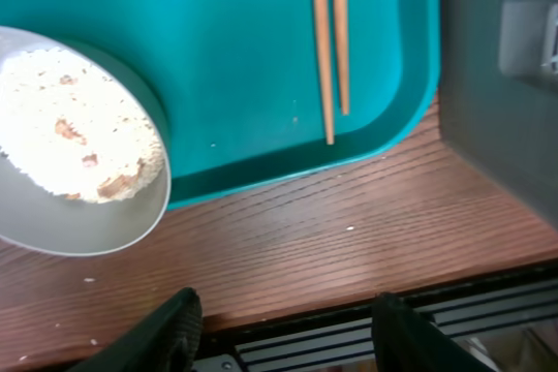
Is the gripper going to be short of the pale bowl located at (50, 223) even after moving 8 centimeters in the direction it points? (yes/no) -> Yes
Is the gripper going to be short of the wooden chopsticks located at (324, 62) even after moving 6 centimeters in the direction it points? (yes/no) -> Yes
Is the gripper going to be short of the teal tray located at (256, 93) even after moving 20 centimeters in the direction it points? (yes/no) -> No
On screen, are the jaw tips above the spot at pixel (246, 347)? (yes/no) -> Yes
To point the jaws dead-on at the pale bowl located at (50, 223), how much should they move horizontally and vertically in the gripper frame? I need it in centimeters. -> Left: 14.1 centimeters and down: 3.4 centimeters
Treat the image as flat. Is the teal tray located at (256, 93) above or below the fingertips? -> Above
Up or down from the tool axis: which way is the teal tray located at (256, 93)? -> Up
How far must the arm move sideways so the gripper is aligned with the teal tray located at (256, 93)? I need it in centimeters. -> Left: 1.8 centimeters
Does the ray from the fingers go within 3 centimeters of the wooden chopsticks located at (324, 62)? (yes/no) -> No
